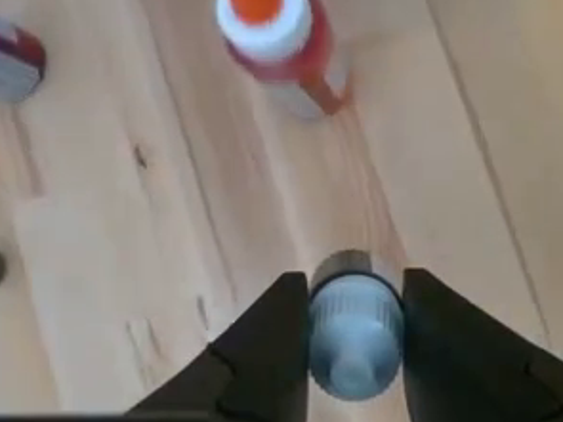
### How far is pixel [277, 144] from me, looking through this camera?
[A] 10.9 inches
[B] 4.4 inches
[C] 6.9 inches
A

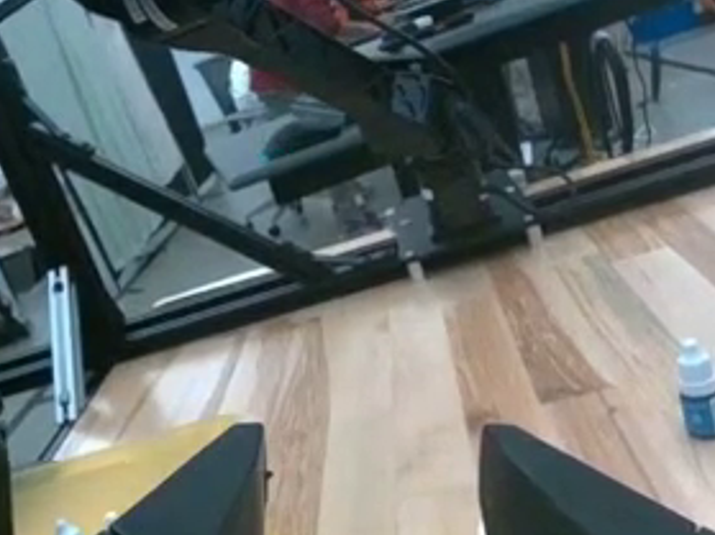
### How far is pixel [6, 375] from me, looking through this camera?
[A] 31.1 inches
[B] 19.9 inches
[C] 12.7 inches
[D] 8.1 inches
A

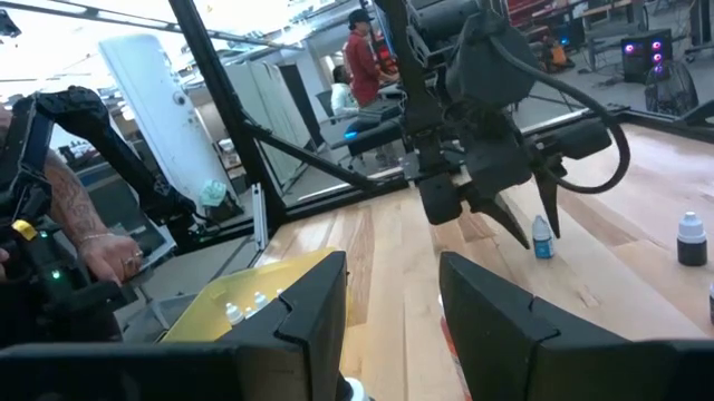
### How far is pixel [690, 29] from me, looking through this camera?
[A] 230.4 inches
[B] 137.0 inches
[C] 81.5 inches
B

